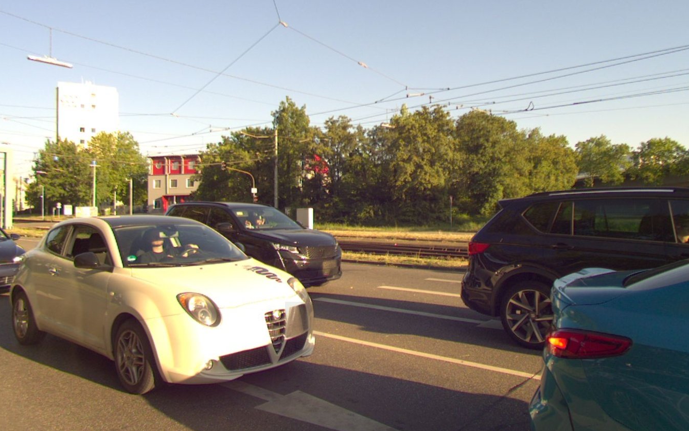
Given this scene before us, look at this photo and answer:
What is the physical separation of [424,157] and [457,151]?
445 cm

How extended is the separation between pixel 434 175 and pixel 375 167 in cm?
1599

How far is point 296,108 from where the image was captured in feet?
205

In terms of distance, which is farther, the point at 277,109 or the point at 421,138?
the point at 277,109

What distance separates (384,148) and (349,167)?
4.65 meters

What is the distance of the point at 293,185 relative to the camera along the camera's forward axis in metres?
62.6

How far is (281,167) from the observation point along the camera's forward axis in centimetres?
6415

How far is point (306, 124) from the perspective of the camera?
63.0 metres

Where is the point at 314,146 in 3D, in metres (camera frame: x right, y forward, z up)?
(-3.19, 54.99, 7.20)

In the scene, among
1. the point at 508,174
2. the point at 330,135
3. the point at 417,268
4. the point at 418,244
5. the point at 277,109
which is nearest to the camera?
the point at 417,268

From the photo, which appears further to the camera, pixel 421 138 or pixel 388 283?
pixel 421 138

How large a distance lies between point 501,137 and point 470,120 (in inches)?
189

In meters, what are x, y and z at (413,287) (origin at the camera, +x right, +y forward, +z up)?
(1.35, 10.02, -1.35)

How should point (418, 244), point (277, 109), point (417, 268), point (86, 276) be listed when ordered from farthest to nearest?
point (277, 109) → point (418, 244) → point (417, 268) → point (86, 276)

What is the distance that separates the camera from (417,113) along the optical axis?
48.9m

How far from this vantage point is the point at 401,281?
1085cm

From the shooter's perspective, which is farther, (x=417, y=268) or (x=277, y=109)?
(x=277, y=109)

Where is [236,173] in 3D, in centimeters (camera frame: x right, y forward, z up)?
(-1315, 6227, 493)

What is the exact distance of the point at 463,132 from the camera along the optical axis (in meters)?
48.5

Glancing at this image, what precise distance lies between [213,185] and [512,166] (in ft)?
140

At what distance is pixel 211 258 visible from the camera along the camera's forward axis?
16.2 feet

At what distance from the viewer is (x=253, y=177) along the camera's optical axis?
6774 cm

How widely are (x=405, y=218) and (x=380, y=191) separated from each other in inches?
176
